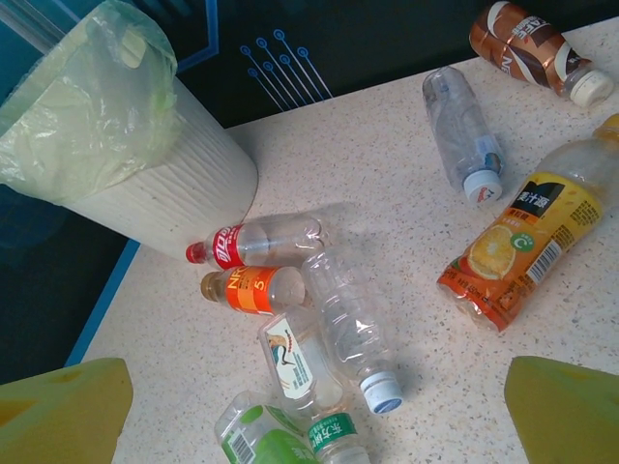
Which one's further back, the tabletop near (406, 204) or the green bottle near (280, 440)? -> The tabletop is further away.
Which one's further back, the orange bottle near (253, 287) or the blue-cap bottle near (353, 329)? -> The orange bottle is further away.
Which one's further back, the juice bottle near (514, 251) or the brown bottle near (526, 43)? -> The brown bottle is further away.
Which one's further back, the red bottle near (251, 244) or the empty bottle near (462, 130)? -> The red bottle is further away.
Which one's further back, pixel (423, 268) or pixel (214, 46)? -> Pixel (214, 46) is further away.
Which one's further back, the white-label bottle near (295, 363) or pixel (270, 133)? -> Pixel (270, 133) is further away.
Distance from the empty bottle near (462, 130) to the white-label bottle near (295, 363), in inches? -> approx 11.1 inches
